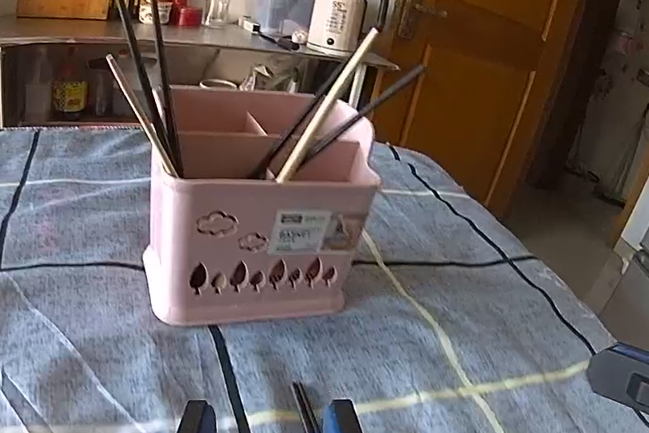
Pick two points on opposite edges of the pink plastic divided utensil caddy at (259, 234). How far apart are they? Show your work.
Actual size ≈ 17.3 cm
Opposite edges: (254, 319), (270, 92)
Apparent size = √((270 - 254)² + (319 - 92)²) = 228 px
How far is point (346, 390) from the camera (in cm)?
31.7
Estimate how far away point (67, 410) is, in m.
0.261
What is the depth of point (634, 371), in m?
0.153
